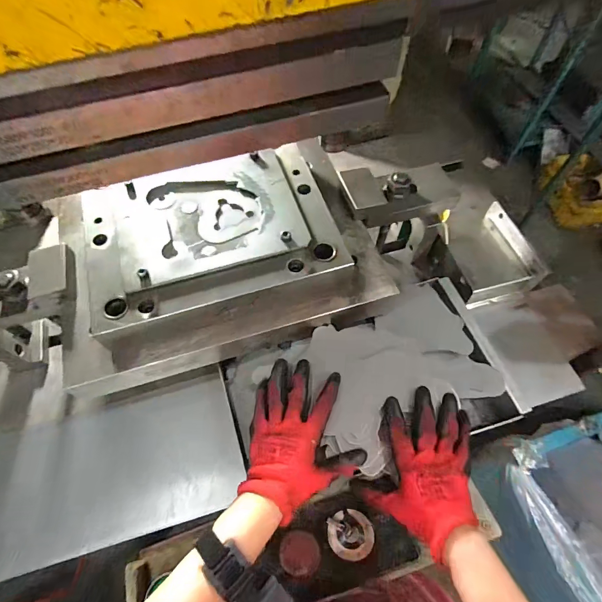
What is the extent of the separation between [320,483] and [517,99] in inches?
106.92

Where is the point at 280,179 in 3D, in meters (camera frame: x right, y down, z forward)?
(-0.029, -0.166, 0.523)

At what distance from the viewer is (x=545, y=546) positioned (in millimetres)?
783

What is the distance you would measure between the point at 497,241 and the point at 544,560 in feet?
2.368

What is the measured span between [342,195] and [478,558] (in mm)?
497

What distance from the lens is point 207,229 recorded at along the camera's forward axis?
487 mm

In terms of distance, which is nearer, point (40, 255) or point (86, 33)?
point (86, 33)

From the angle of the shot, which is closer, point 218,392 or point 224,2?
point 224,2

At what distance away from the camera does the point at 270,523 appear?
13.83 inches

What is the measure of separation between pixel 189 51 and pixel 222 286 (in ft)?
0.946

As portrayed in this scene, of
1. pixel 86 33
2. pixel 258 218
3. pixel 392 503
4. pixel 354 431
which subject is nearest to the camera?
pixel 86 33

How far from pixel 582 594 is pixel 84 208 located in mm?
1188

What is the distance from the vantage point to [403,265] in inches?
27.61

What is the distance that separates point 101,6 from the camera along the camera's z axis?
4.68 inches

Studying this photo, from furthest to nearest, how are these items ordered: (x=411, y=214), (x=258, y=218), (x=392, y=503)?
(x=411, y=214), (x=258, y=218), (x=392, y=503)

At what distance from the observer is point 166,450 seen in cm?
53.4

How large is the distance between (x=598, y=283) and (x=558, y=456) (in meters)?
1.452

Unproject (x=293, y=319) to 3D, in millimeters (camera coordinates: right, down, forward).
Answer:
(-10, 27, 482)

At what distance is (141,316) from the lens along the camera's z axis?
414mm

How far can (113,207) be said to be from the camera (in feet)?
1.638

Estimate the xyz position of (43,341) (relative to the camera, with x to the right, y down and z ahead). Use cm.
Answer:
(-43.7, 7.0, 60.0)

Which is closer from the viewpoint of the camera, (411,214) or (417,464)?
(417,464)

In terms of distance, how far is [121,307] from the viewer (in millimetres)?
429
